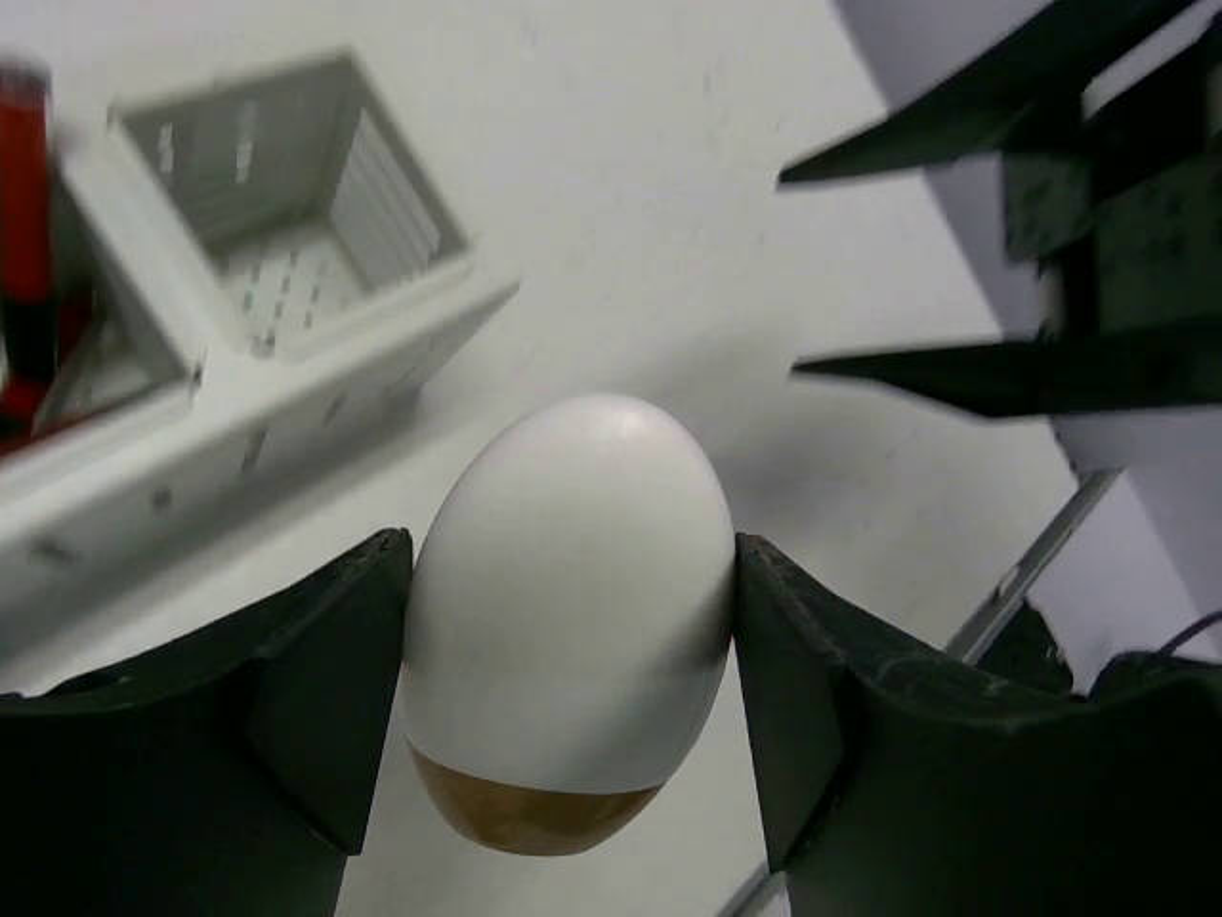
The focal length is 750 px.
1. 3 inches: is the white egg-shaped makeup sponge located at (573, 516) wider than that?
No
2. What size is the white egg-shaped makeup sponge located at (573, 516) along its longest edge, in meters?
About 0.088 meters.
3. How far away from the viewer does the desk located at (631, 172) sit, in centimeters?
Depth: 44.7 centimeters.
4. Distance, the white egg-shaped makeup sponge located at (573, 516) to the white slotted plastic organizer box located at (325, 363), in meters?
Around 0.121 meters.
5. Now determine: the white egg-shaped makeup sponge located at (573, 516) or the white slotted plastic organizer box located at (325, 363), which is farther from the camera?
The white slotted plastic organizer box, it's more distant.
